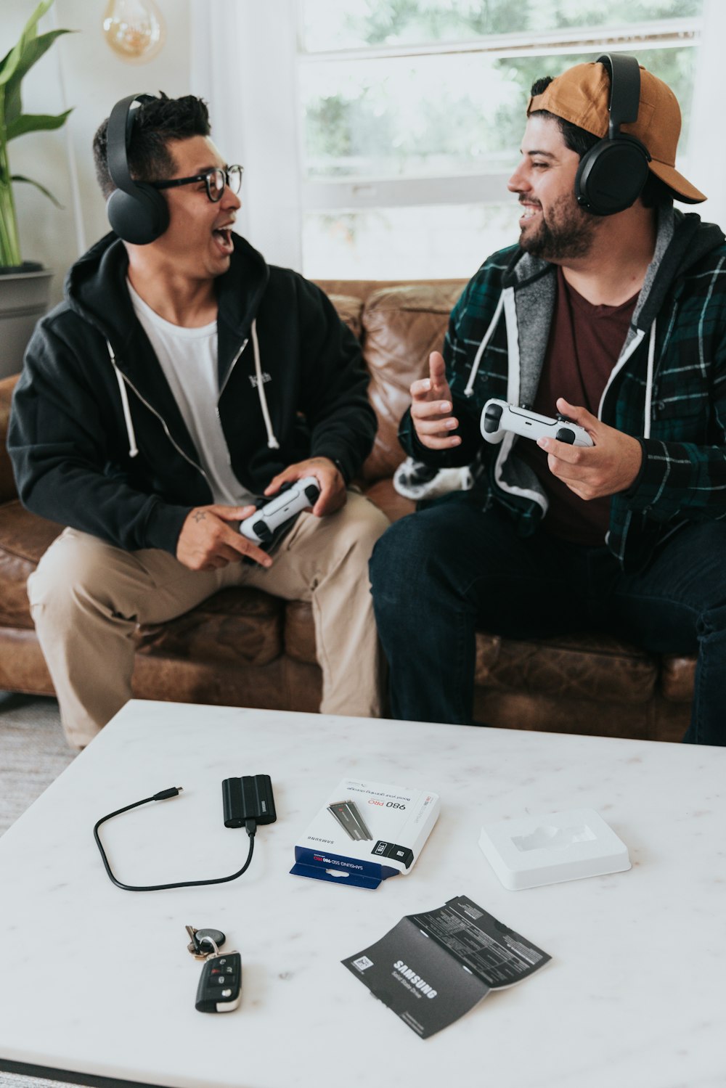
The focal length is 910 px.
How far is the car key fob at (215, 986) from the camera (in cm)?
74.3
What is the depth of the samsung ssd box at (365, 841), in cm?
92.2
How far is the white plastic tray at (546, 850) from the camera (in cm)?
89.6
